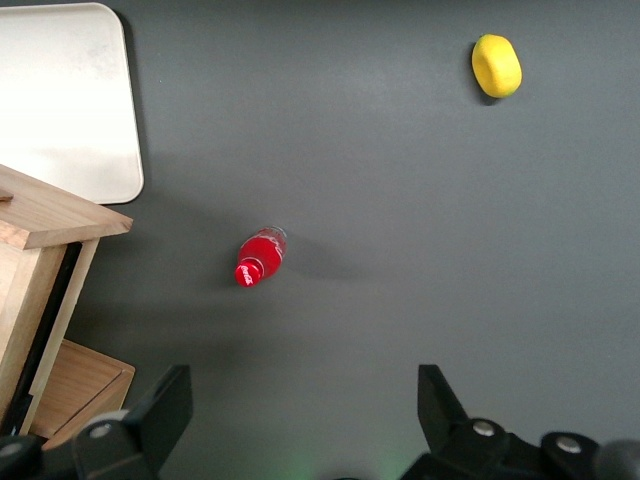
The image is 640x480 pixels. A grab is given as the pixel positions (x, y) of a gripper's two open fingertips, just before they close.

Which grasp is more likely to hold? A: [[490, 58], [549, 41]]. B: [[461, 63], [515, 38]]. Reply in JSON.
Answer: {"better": "B", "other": "finger_hits_object"}

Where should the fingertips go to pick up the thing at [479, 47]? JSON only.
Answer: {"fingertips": [[464, 63], [523, 76]]}

